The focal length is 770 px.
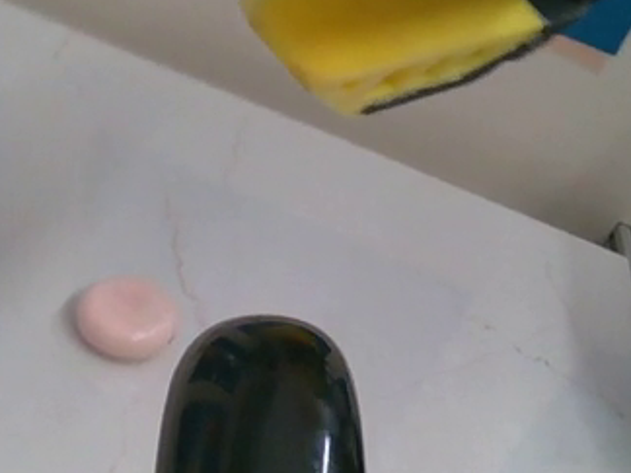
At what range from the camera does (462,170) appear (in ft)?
2.330

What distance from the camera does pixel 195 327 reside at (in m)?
0.401

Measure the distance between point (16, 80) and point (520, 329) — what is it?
1.303ft

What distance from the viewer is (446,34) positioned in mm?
138

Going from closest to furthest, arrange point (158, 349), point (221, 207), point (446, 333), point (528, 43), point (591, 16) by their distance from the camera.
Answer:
point (528, 43) < point (158, 349) < point (446, 333) < point (221, 207) < point (591, 16)

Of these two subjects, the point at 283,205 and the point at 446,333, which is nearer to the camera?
the point at 446,333

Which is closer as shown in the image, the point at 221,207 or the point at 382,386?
the point at 382,386

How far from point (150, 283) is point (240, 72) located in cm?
37.3

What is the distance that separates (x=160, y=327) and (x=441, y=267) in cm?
23.5

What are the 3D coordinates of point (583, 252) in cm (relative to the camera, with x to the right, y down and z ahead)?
(21.2, 1.4, 62.7)

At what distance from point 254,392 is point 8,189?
42.2cm

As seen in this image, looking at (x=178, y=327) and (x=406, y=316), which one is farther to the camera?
(x=406, y=316)

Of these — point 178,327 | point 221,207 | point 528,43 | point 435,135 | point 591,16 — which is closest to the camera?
point 528,43

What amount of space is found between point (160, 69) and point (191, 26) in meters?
0.072

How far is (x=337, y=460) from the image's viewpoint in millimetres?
66

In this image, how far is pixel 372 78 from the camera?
13.0 centimetres

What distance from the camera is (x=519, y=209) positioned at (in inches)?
28.18

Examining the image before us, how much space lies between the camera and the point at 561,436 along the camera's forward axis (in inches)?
16.80

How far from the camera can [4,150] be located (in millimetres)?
480

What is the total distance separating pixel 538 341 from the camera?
1.638ft

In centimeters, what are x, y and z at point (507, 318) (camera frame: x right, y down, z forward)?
(12.5, 5.4, 50.9)

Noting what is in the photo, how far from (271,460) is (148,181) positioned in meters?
0.457

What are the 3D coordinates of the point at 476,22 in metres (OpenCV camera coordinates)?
(0.028, -0.038, 0.143)
